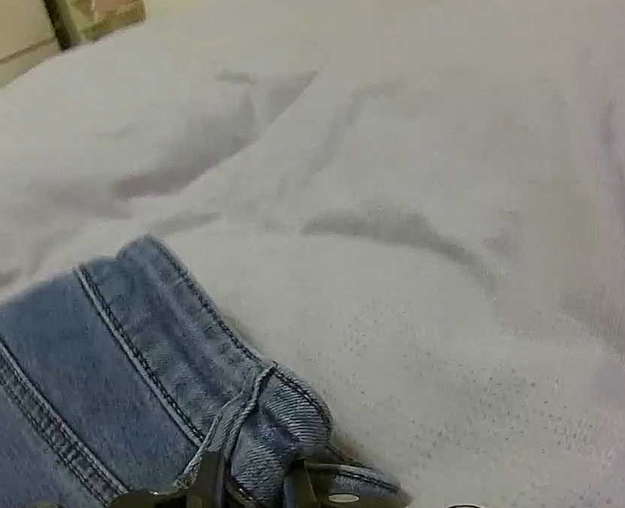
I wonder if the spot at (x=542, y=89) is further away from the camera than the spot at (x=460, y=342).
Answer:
yes
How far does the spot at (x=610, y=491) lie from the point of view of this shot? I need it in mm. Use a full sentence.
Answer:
The spot at (x=610, y=491) sits 124 millimetres from the camera.
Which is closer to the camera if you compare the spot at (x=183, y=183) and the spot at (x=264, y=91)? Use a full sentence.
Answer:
When the spot at (x=183, y=183) and the spot at (x=264, y=91) are compared by distance to the camera, the closer is the spot at (x=183, y=183).
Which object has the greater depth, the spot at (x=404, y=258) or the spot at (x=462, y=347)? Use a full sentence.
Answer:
Between the spot at (x=404, y=258) and the spot at (x=462, y=347), the more distant from the lens is the spot at (x=404, y=258).
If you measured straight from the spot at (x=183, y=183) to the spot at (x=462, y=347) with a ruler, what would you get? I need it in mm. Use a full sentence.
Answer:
The vector from the spot at (x=183, y=183) to the spot at (x=462, y=347) has a length of 276 millimetres.
